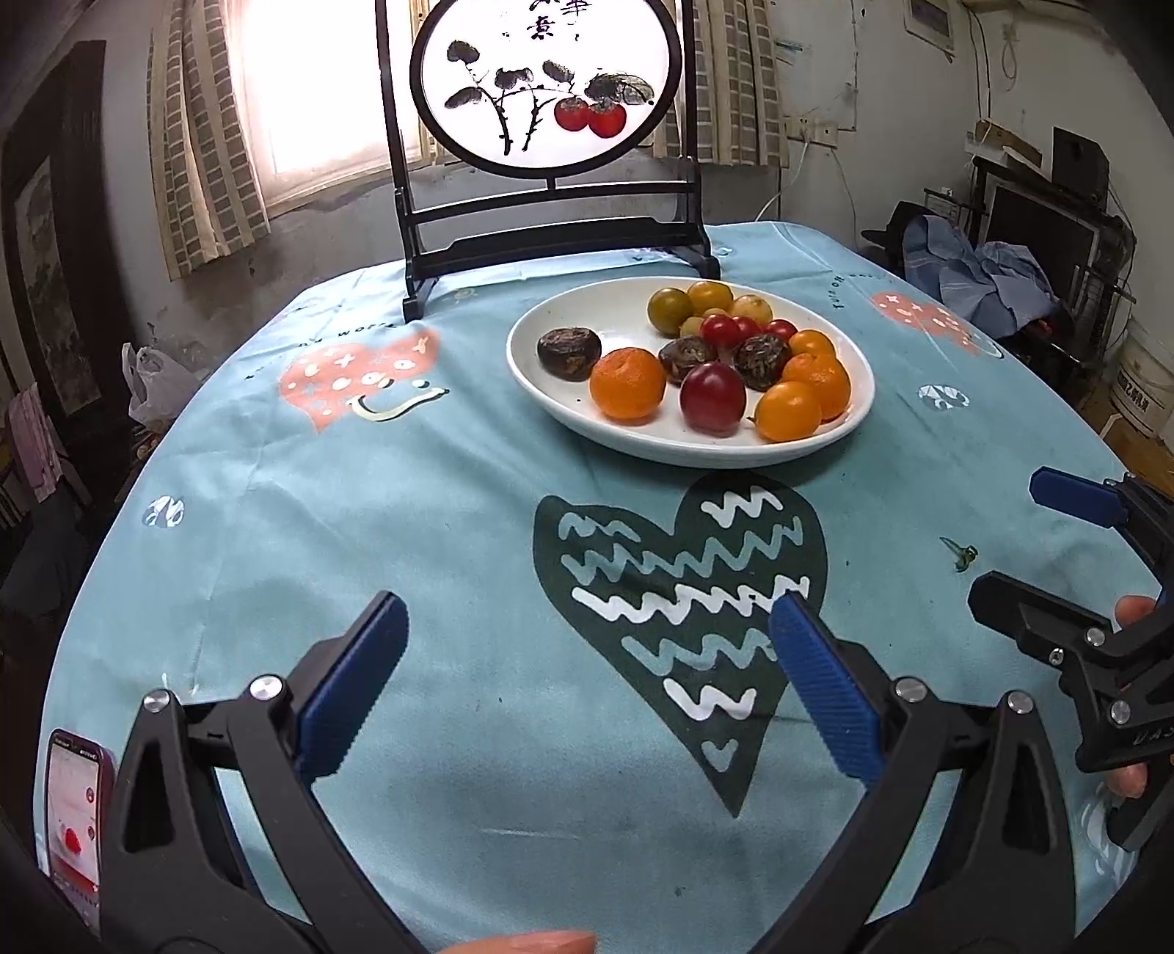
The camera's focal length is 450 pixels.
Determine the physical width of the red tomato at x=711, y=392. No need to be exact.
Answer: 4 centimetres
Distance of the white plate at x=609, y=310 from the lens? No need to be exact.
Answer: 38 centimetres
